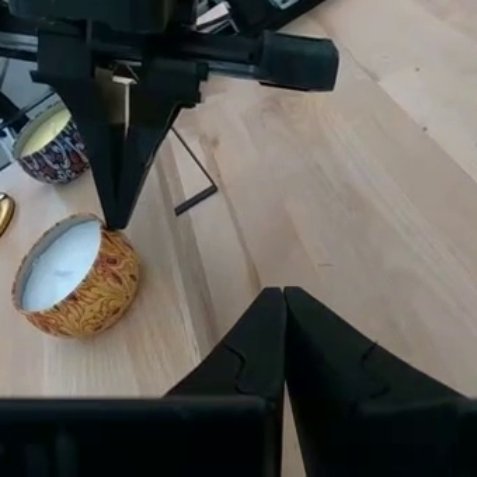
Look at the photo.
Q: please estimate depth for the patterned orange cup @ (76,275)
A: It's 21.2 cm away.
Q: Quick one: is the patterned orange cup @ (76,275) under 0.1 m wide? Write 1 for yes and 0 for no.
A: 1
